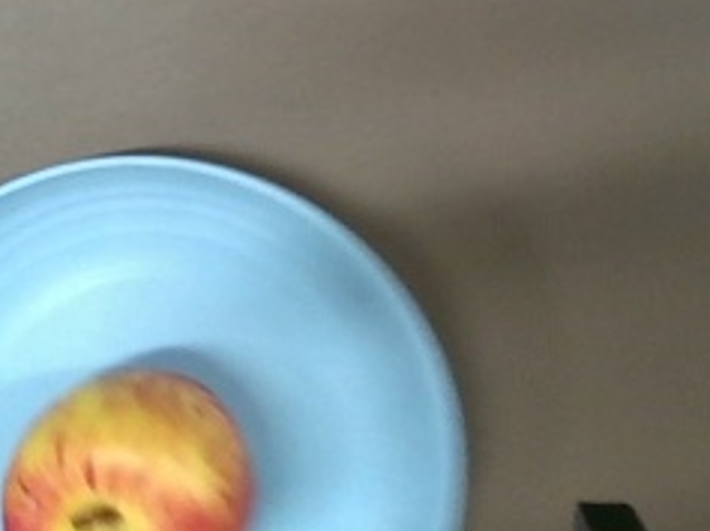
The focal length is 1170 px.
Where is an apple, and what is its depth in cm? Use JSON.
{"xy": [124, 502], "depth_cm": 32.4}
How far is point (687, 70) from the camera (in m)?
0.376
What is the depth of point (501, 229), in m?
0.380
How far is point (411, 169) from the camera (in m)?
0.379
